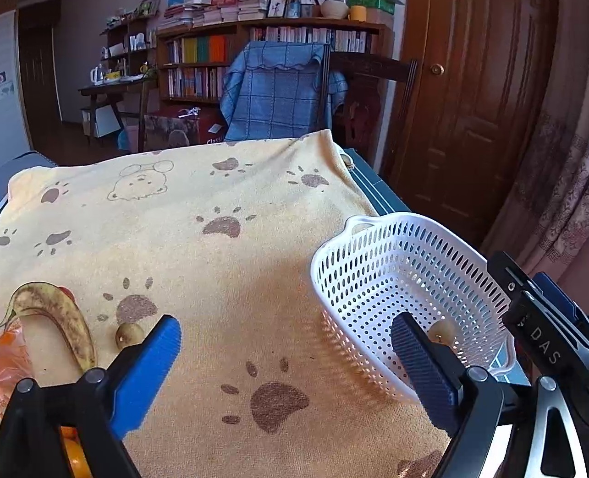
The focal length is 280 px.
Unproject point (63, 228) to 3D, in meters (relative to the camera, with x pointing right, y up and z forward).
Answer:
(-0.326, 0.014, 0.301)

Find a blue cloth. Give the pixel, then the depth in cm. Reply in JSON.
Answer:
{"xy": [278, 92], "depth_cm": 122.3}

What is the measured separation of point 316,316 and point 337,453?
12.8 centimetres

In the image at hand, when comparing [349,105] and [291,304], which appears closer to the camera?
[291,304]

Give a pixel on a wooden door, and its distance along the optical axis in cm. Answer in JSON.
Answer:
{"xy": [470, 73], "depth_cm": 103.6}

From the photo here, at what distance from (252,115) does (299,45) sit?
433 millimetres

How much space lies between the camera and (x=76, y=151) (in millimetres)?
2365

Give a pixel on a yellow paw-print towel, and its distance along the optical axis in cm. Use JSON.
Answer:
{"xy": [195, 257], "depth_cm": 29.4}

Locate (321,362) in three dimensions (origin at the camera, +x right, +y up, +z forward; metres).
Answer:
(0.023, -0.104, 0.222)

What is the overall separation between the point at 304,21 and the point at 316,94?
0.451m

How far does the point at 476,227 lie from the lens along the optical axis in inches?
56.14

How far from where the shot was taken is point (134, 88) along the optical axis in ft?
5.485

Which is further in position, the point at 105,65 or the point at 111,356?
the point at 105,65

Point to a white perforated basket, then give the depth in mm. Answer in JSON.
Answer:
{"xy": [398, 274], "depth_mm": 294}

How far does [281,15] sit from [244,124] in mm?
661

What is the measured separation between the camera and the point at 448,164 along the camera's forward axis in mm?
1360

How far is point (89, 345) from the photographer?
0.589 feet

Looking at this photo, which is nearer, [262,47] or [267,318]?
[267,318]

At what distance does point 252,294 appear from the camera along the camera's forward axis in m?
0.269

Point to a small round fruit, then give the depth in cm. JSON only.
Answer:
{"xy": [129, 335], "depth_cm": 19.5}

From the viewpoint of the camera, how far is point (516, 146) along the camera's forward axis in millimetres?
1087

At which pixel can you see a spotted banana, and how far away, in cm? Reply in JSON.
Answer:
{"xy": [60, 316], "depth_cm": 17.7}

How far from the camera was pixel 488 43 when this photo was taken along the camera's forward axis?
892mm
